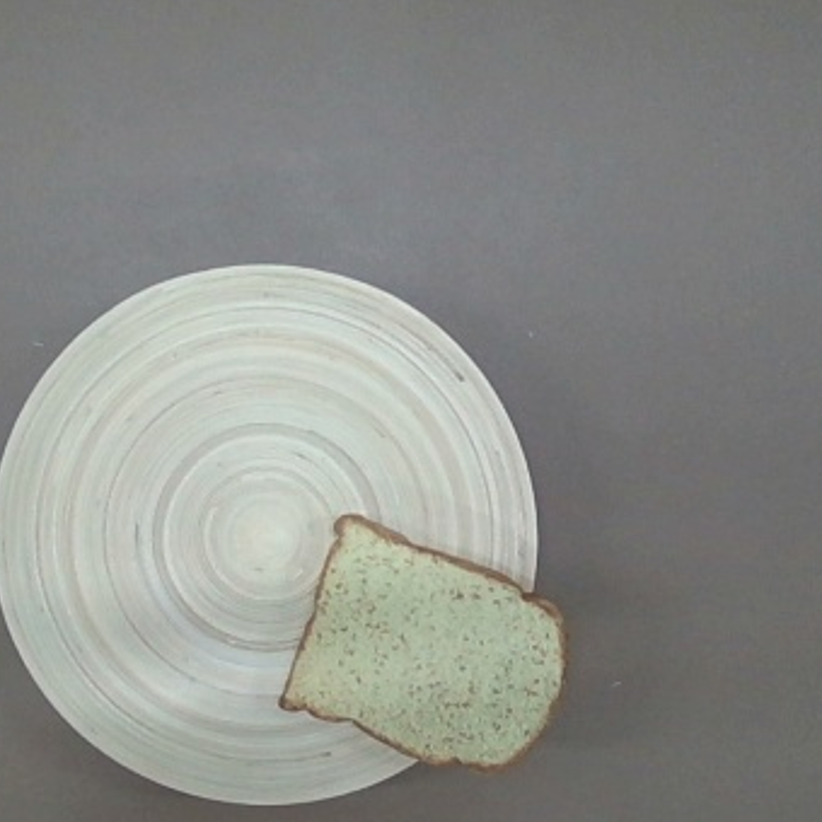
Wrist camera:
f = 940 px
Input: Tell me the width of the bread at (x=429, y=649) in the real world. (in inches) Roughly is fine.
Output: approx. 5 inches
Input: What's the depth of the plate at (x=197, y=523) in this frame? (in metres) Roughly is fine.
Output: approx. 0.54 metres
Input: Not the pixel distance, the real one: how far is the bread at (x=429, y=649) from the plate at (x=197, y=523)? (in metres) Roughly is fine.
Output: approx. 0.15 metres
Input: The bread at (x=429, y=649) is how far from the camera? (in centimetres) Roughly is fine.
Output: approx. 51 centimetres
